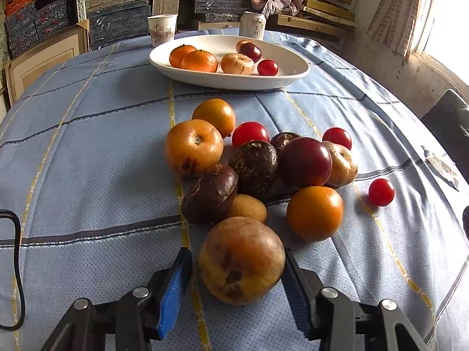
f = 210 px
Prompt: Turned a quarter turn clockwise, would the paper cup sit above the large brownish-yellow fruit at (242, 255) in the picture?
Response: yes

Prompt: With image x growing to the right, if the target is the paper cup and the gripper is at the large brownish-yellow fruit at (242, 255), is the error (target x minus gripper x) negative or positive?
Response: negative

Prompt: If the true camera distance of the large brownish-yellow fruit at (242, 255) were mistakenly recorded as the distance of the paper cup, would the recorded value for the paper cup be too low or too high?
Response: too low

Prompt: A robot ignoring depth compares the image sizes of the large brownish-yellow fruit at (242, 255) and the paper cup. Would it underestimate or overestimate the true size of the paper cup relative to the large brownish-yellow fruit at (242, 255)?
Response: underestimate

